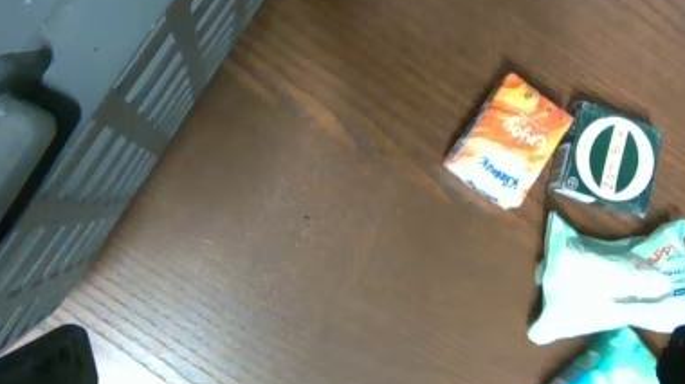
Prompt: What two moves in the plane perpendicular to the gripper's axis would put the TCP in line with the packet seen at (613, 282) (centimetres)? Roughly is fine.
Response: Shift 15cm to the right and 16cm down.

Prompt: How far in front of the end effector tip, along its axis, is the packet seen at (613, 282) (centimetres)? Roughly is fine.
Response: That'd be 22cm.

